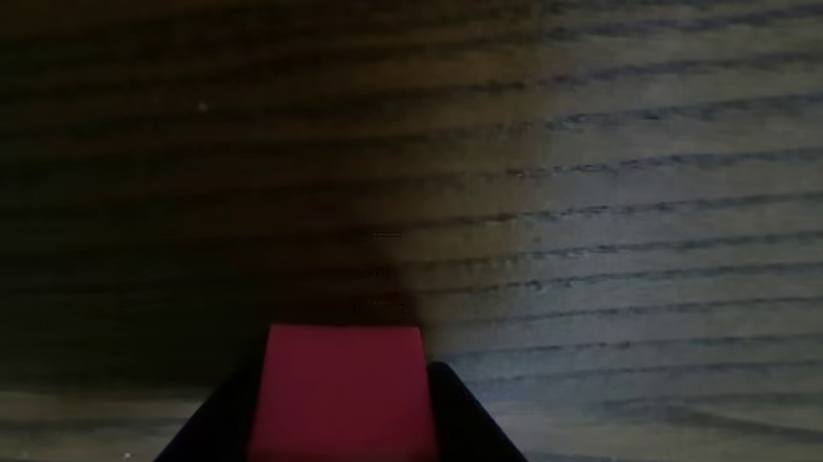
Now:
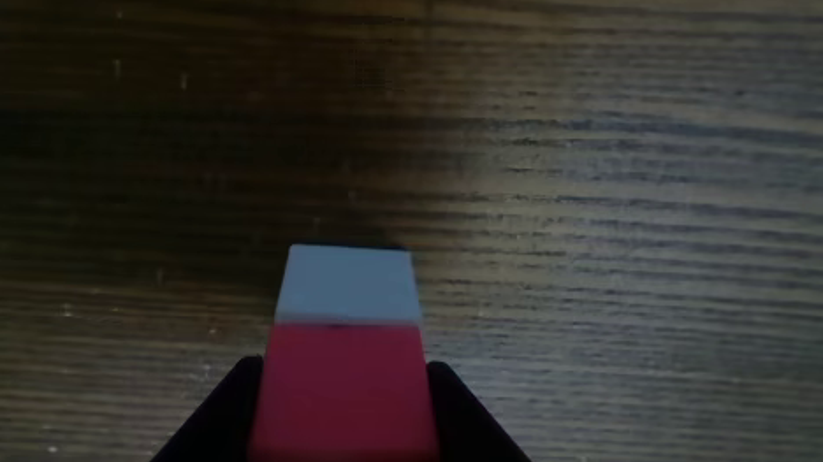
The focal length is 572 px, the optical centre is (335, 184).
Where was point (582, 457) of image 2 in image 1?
out of view
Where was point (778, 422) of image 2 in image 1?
out of view
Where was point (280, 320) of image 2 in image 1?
moved
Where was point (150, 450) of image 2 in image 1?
on the gripper
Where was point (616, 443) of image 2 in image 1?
out of view
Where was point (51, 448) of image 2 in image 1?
out of view
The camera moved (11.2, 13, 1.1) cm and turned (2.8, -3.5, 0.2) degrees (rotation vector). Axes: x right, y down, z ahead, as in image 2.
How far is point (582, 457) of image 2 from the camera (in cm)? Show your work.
Match in image 1: out of view, so can't triangulate
Depth by eye ≈ 14.0 cm
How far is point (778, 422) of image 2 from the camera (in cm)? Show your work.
Match in image 1: out of view, so can't triangulate
Depth by eye ≈ 13.5 cm
